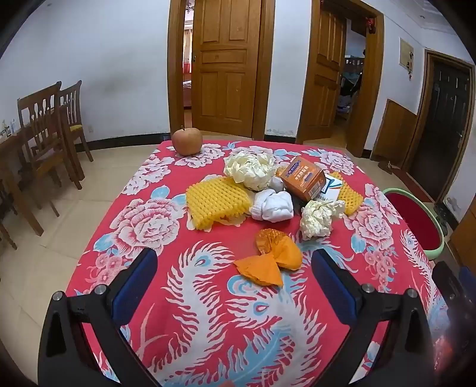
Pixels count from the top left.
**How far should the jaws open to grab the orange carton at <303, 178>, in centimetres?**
6.0 cm

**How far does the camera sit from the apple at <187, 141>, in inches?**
14.6 in

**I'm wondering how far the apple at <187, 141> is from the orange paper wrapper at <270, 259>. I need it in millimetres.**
299 mm

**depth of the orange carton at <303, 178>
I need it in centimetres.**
23.5 cm

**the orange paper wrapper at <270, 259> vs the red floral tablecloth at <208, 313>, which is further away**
the orange paper wrapper

